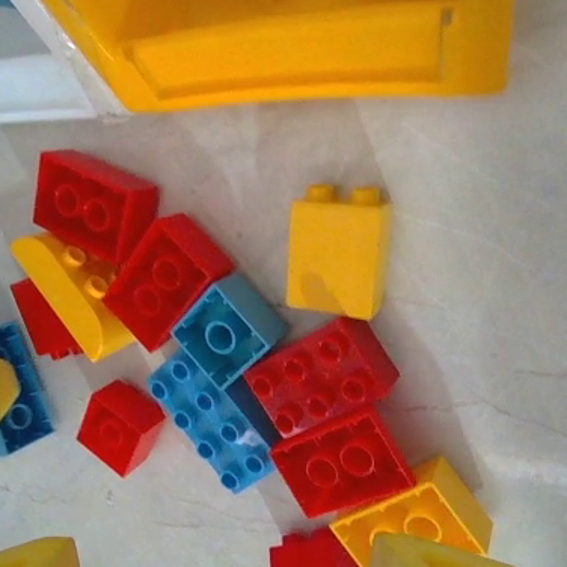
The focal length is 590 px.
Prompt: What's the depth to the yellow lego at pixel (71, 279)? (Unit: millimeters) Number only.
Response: 247

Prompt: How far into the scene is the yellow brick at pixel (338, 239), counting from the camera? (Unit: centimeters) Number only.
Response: 19.9

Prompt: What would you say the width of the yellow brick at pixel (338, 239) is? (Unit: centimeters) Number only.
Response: 3.3

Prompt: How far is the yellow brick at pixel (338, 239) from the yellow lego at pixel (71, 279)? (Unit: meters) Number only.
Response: 0.112

